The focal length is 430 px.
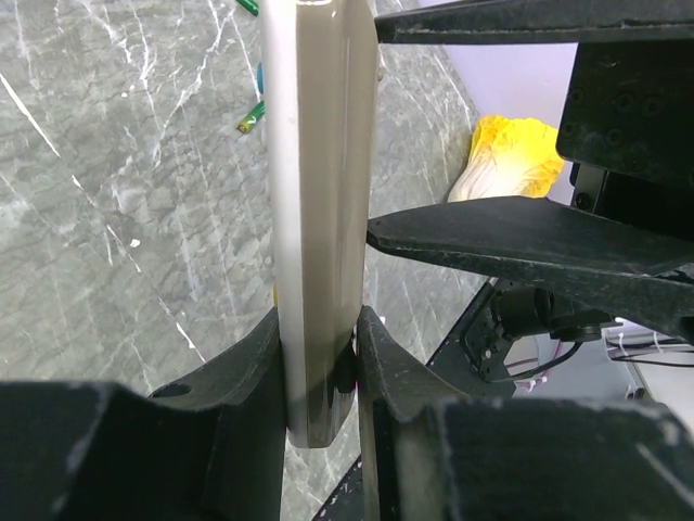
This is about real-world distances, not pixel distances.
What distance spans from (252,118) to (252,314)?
18.4 cm

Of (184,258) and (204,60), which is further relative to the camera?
(204,60)

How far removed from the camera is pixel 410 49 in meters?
0.616

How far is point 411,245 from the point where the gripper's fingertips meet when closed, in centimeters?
5.4

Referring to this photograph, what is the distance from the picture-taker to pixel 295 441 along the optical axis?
0.406 feet

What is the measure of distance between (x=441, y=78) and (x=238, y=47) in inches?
14.00

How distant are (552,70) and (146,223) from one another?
630mm

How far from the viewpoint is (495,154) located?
22.00 inches

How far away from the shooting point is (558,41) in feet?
0.272

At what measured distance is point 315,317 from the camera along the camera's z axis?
0.099 m

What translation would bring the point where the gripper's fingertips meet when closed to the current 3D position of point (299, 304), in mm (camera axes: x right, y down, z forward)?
(-5, -8, -52)

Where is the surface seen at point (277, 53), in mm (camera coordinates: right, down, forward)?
(-11, -34, 69)

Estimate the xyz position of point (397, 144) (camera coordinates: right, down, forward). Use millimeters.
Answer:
(65, -149, 536)

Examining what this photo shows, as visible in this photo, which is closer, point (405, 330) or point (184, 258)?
point (184, 258)

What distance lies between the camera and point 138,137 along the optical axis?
1.077ft

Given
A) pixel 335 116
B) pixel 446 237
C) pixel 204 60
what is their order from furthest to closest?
pixel 204 60, pixel 446 237, pixel 335 116

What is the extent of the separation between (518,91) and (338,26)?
2.380ft

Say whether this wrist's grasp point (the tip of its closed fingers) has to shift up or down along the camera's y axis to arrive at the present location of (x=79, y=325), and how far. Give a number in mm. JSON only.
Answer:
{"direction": "down", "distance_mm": 22}

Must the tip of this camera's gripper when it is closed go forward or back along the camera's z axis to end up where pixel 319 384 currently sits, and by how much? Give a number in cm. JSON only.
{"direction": "back", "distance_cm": 3.8}

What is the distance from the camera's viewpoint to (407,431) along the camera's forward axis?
0.144 feet

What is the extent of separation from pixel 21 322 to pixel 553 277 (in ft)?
0.957

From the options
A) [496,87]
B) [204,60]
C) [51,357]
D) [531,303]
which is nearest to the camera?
[51,357]

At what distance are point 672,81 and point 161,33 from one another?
38.5 centimetres

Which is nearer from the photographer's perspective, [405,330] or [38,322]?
[38,322]

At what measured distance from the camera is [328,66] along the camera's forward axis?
0.070 m

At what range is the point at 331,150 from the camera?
0.257 feet

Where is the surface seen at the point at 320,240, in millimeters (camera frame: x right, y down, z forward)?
(-5, -5, 88)
